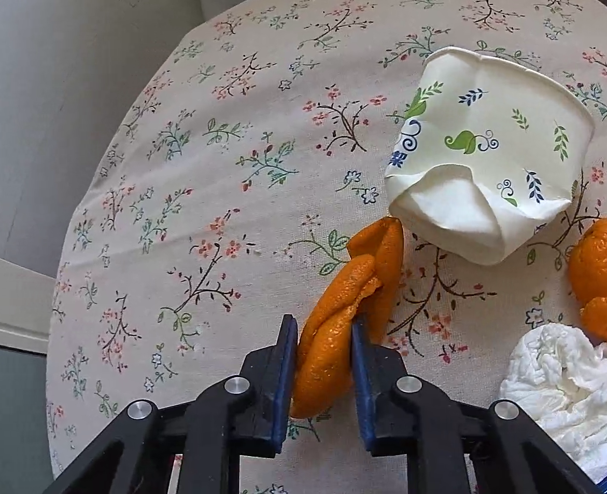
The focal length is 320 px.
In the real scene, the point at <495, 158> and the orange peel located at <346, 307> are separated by 78 millimetres, point to point.
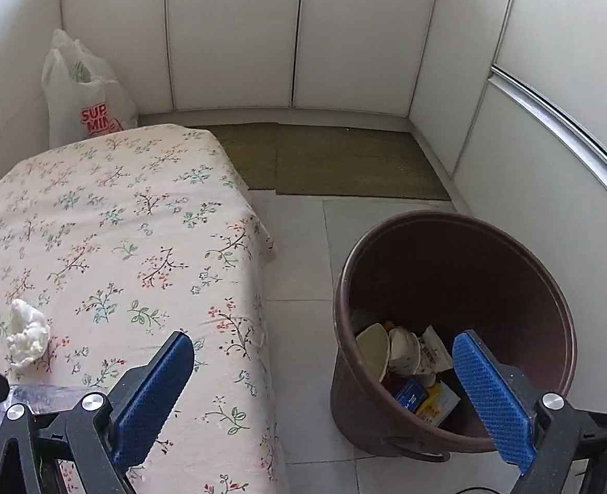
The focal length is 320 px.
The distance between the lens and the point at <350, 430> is 370 millimetres.
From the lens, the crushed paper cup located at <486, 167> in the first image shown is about 98 millimetres away.
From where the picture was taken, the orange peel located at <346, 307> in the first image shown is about 115 millimetres away.
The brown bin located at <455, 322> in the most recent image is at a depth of 425 millimetres.
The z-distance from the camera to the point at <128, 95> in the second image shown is 859 millimetres.
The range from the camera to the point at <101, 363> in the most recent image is 231 millimetres.
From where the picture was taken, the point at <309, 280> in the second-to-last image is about 153 millimetres away.
